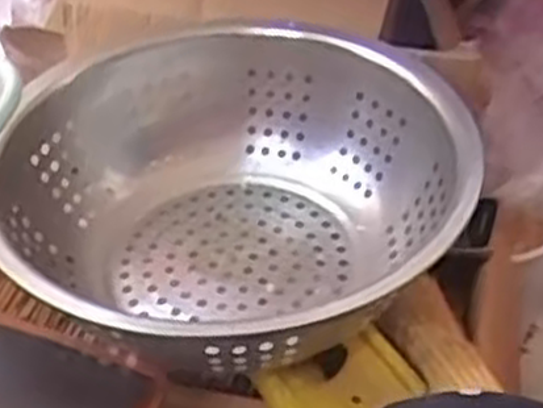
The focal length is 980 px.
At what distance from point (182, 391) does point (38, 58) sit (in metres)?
0.393

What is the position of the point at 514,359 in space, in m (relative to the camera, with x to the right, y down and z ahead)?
(0.251, 0.161, 1.028)

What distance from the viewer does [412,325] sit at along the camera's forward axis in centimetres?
74.5

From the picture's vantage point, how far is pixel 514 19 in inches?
52.42

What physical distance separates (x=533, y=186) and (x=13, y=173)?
1.762 feet

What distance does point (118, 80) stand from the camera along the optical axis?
0.851m

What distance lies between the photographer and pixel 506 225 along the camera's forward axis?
3.376 ft

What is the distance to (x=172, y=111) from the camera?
2.850ft

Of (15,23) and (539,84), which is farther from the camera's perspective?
(539,84)

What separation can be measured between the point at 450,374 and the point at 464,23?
69.0cm

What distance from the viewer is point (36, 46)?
3.068 feet

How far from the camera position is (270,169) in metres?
0.871

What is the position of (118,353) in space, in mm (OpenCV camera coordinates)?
(-104, 102, 665)

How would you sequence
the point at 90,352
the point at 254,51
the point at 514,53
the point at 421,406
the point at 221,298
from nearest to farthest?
the point at 421,406
the point at 90,352
the point at 221,298
the point at 254,51
the point at 514,53

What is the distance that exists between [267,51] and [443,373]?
32.0cm

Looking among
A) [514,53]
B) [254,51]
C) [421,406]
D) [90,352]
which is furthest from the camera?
[514,53]

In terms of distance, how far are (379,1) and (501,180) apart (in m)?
0.221

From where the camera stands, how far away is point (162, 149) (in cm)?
85.1

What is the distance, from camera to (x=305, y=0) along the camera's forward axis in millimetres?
1022

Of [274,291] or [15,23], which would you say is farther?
[15,23]

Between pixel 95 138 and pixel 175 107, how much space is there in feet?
0.324

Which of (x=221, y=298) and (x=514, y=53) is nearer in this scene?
(x=221, y=298)

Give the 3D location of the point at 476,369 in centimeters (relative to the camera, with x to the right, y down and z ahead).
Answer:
(14.2, 11.5, 69.2)
